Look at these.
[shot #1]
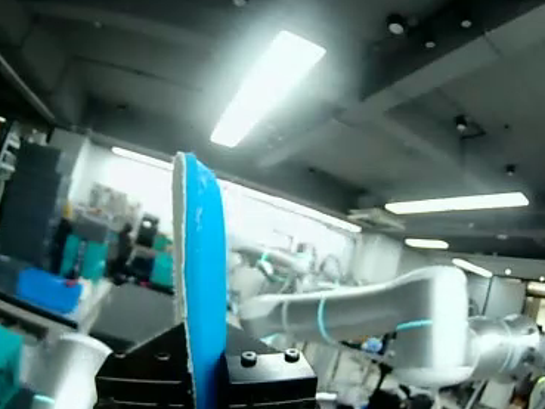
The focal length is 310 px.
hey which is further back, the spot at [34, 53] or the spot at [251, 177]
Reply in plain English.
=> When the spot at [34, 53] and the spot at [251, 177] are compared by camera distance, the farther is the spot at [251, 177].
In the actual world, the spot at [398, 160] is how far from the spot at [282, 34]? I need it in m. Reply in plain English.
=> The distance of the spot at [398, 160] from the spot at [282, 34] is about 2.64 m.
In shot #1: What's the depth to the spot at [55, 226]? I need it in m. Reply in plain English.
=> Seen from the camera, the spot at [55, 226] lies at a depth of 1.53 m.
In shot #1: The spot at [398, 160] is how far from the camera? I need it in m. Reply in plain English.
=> The camera sees the spot at [398, 160] at a depth of 3.71 m.
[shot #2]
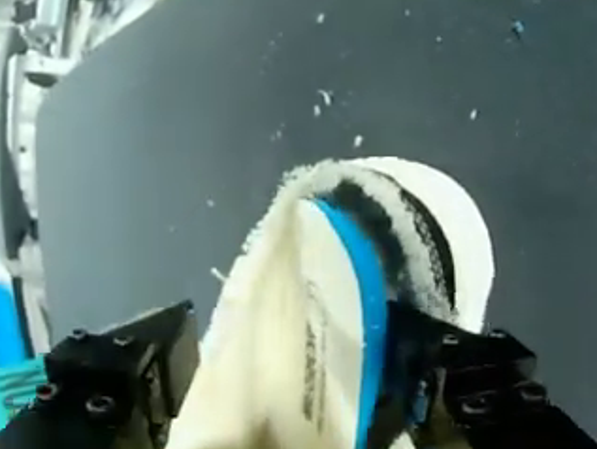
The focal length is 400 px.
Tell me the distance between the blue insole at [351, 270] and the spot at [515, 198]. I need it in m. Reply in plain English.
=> The real-world distance between the blue insole at [351, 270] and the spot at [515, 198] is approximately 0.06 m.
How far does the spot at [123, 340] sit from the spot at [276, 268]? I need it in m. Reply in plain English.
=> The Euclidean distance from the spot at [276, 268] to the spot at [123, 340] measures 0.06 m.
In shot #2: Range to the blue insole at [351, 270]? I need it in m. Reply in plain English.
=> The blue insole at [351, 270] is at a depth of 0.11 m.
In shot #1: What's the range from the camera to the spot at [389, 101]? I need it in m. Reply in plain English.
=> The camera's distance to the spot at [389, 101] comes out to 2.38 m.
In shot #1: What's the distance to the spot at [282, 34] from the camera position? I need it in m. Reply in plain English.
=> The spot at [282, 34] sits 1.58 m from the camera.
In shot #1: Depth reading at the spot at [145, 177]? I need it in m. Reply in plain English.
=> The spot at [145, 177] appears at a camera distance of 4.56 m.
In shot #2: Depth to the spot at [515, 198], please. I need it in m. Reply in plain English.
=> The distance between the lens and the spot at [515, 198] is 0.12 m.
